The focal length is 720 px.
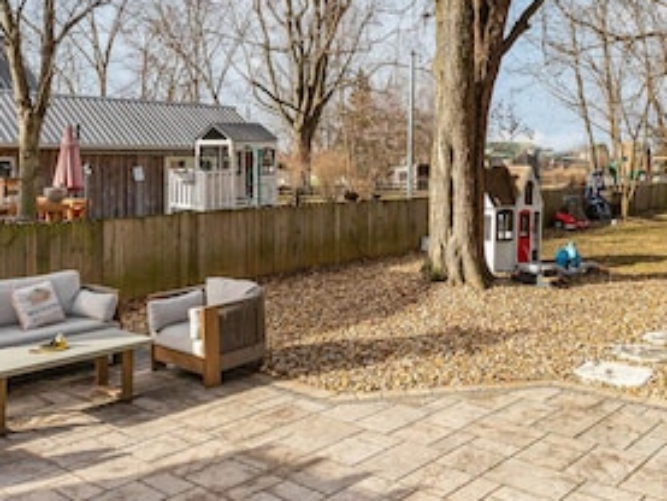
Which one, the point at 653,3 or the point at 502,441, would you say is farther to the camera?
the point at 653,3

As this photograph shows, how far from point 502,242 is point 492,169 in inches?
55.0

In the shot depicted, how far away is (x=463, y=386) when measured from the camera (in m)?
6.41

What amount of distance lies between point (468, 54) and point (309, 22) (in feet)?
35.5

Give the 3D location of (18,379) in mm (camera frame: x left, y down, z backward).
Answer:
(2788, 1116, -7164)

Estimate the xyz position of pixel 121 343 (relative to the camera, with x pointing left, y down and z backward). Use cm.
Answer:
(171, 73, -641)

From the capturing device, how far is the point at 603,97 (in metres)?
22.8

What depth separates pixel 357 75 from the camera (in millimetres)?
25320

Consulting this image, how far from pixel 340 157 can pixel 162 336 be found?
20406 mm

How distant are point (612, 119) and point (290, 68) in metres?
10.5

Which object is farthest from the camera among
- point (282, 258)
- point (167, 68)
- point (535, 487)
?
point (167, 68)

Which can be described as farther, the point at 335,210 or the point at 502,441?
the point at 335,210

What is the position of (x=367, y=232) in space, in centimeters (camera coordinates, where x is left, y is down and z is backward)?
(-71, -38, -1400)

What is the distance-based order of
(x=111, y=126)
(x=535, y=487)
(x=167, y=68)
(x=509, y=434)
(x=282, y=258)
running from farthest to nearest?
(x=167, y=68), (x=111, y=126), (x=282, y=258), (x=509, y=434), (x=535, y=487)

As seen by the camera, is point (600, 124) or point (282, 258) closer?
point (282, 258)

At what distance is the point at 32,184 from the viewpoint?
43.0ft

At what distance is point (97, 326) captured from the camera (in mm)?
7303

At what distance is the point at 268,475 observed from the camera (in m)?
4.87

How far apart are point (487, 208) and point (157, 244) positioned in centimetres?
495

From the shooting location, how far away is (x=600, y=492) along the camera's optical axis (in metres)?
4.29

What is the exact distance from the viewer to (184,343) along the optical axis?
7.00 metres

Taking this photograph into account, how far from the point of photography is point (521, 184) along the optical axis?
11.6 m

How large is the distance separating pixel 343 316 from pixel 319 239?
13.4 ft
